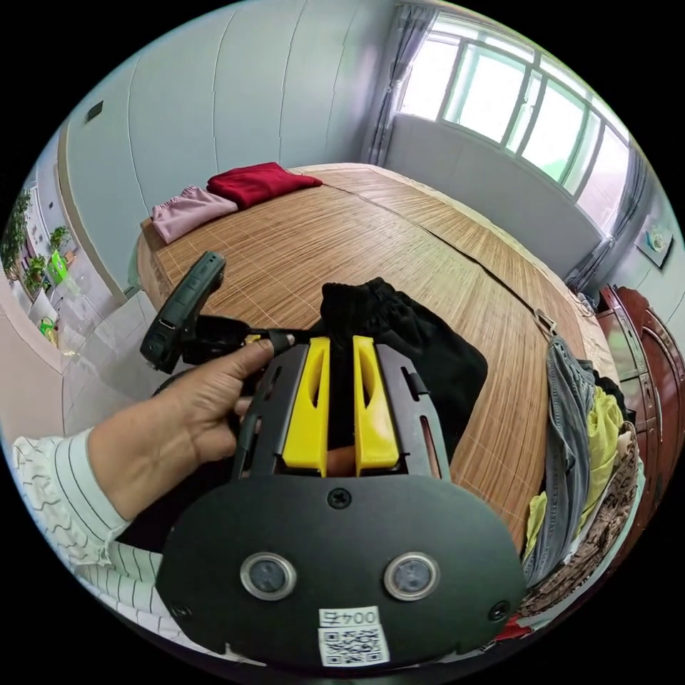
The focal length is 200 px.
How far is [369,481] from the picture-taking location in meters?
0.048

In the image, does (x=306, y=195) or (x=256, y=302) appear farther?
(x=306, y=195)

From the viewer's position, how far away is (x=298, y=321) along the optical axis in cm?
33.1

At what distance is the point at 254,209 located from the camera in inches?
21.19

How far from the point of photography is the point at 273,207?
21.78 inches

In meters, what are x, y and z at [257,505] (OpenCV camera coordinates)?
(-0.024, 0.043, 0.041)

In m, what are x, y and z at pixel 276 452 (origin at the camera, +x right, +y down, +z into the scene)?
(-0.024, 0.035, 0.061)

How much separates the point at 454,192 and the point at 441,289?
6.238 feet

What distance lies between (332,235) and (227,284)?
1.003 ft

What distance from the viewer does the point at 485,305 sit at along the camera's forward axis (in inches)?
18.21

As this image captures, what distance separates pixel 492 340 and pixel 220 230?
784 millimetres

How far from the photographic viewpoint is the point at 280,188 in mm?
596

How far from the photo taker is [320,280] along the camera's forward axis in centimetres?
39.0

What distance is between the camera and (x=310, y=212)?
557 mm

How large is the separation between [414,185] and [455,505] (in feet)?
5.304

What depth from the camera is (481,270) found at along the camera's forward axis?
0.565 metres

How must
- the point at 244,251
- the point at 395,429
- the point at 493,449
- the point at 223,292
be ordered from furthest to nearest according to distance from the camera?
the point at 244,251, the point at 223,292, the point at 493,449, the point at 395,429

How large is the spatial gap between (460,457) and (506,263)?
0.865 m

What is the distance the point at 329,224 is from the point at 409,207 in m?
0.471

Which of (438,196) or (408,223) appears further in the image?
(438,196)

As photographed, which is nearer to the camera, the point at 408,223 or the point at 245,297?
the point at 245,297

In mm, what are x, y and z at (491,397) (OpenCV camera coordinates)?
(283, 95, 317)

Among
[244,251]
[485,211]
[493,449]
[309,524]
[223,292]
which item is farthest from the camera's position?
[485,211]
